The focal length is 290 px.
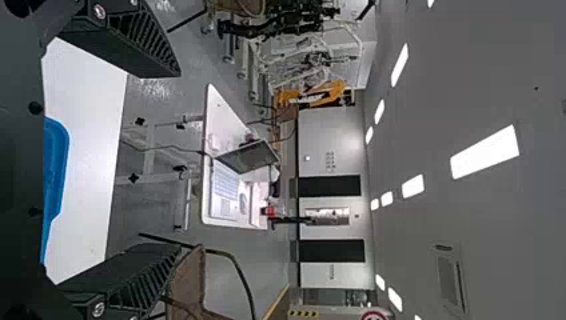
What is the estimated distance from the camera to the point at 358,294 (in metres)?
9.28

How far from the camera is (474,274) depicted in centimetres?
309.1

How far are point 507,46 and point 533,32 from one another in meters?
0.30

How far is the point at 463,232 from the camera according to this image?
331.9cm

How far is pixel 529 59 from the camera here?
217.8cm

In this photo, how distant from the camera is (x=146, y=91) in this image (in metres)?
2.01

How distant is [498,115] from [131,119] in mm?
2995

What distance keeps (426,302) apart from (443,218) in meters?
1.67

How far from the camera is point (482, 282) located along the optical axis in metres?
2.94

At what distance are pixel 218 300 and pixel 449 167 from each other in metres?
3.26

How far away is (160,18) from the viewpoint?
2.20m

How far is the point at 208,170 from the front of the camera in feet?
3.80

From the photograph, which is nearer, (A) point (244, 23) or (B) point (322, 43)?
(A) point (244, 23)

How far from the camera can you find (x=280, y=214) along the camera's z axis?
83.08 inches

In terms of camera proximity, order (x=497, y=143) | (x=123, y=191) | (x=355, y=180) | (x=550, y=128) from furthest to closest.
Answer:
(x=355, y=180) → (x=497, y=143) → (x=550, y=128) → (x=123, y=191)

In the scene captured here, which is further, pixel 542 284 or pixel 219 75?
pixel 219 75

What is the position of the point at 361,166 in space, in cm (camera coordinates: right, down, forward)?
(236.0, 23.7, 931.5)

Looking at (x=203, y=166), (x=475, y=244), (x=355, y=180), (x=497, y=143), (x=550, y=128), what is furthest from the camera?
(x=355, y=180)

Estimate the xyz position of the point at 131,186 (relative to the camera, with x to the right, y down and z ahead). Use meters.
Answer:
(-0.949, 0.167, 1.755)

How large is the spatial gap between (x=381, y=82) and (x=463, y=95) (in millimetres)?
4275

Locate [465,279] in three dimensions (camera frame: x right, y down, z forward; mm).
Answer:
(2033, 1385, 3289)

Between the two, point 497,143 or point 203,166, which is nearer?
point 203,166

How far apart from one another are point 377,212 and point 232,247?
5927mm
